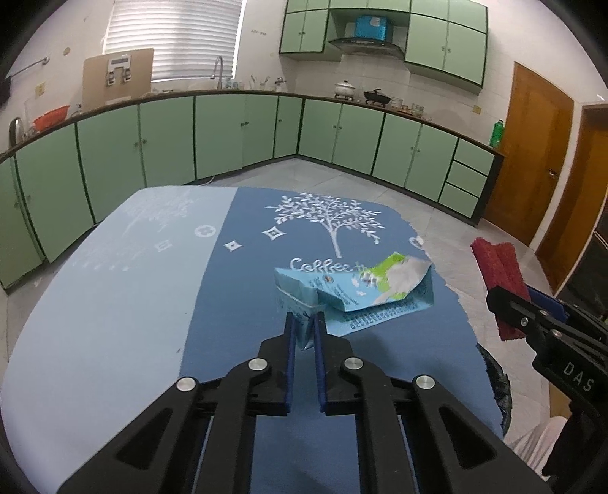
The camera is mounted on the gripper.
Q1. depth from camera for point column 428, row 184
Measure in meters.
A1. 1.870 m

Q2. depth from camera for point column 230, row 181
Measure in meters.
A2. 1.795 m

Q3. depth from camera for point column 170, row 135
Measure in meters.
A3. 1.227 m

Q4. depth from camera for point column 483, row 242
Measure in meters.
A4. 0.141 m

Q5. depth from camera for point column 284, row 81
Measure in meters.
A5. 2.269 m

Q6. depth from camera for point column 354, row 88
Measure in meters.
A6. 2.009 m

